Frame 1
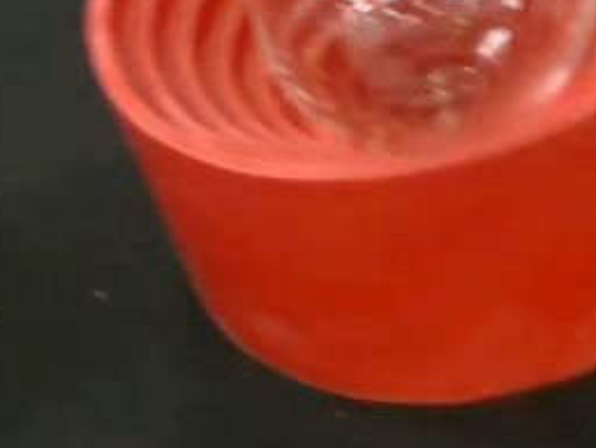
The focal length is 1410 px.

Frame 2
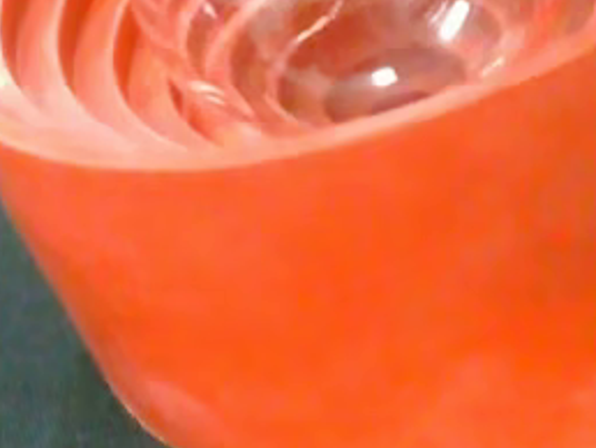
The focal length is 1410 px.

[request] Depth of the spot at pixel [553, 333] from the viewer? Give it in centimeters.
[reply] 13.6
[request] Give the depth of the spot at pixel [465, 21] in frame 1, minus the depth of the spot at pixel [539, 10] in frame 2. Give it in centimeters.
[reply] 4.6
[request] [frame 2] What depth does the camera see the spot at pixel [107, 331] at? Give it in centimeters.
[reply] 15.2
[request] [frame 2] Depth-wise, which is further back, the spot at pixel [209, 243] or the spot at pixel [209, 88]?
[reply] spot at pixel [209, 88]
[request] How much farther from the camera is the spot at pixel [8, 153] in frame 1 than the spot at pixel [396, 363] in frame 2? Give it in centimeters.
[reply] 13.3
